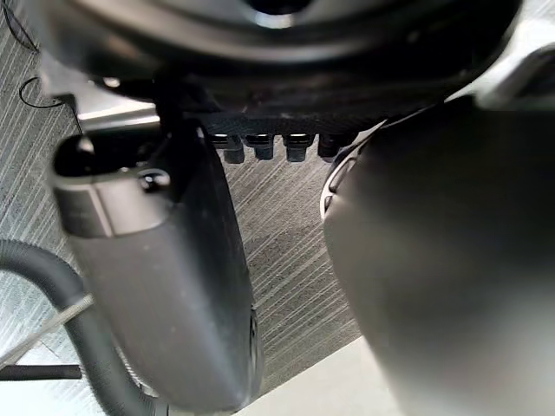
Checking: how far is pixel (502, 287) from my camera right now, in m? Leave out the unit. 0.08
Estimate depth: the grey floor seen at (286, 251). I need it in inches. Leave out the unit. 27
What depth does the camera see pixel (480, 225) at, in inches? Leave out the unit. 4
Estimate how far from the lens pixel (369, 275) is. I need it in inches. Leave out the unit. 5
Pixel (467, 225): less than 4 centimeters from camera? nope
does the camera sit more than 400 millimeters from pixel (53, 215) yep
